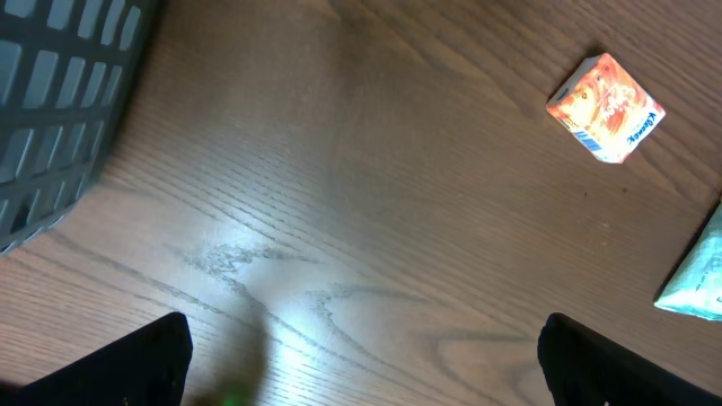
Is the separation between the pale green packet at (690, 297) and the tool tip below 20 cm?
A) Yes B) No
B
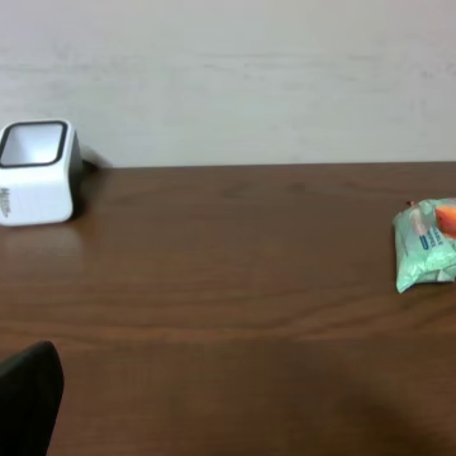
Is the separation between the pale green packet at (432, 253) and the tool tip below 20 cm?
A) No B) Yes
A
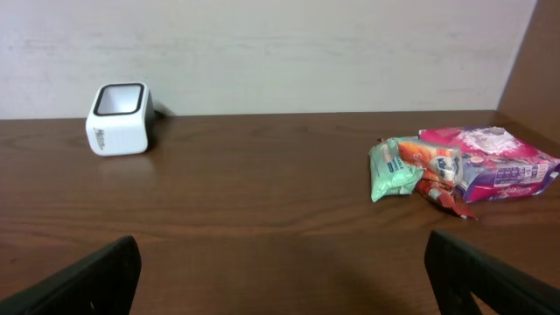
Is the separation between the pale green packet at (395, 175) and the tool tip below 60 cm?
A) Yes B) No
A
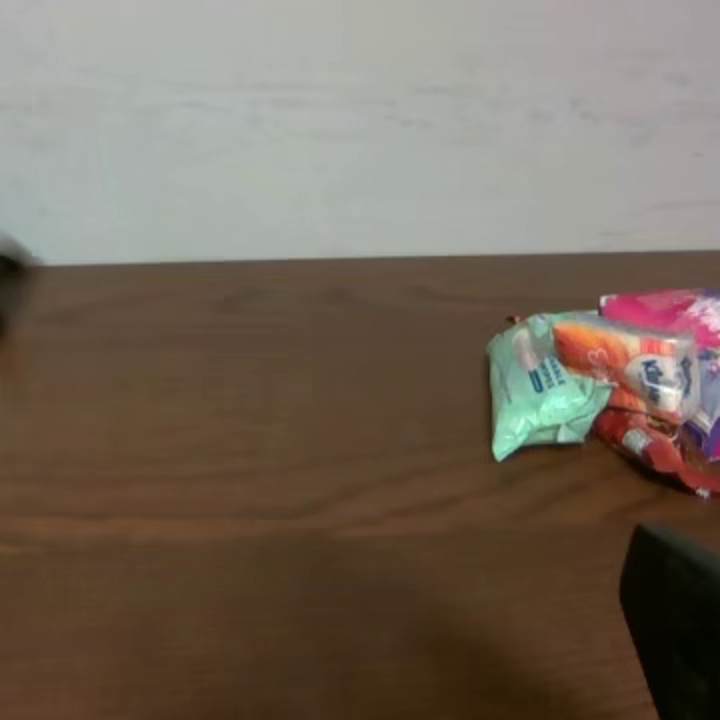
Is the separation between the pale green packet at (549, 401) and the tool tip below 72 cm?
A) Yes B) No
A
